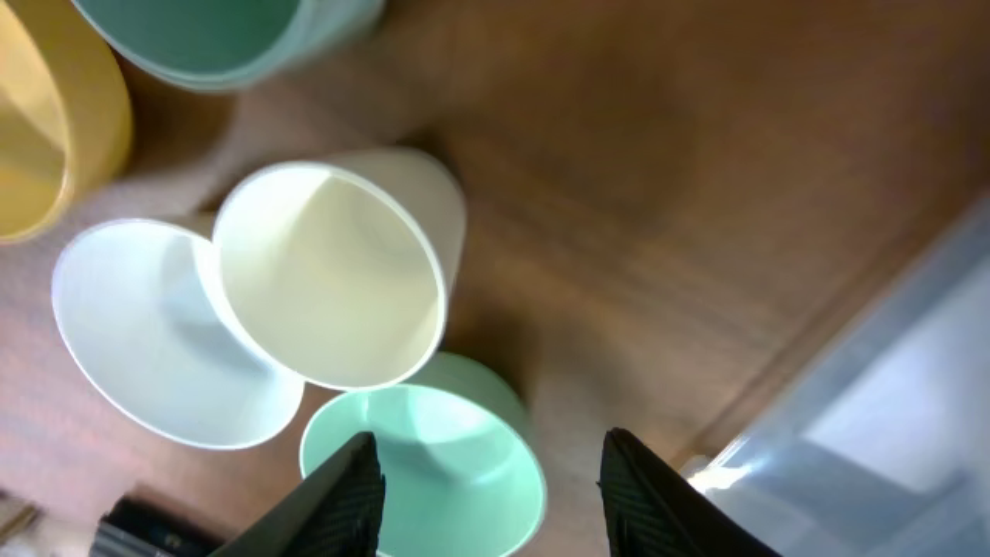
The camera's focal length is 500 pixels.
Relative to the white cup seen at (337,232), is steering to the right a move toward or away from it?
away from
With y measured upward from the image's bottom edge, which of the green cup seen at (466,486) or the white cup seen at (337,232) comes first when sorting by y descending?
the white cup
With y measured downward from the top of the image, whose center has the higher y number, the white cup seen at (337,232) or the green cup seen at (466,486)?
the green cup
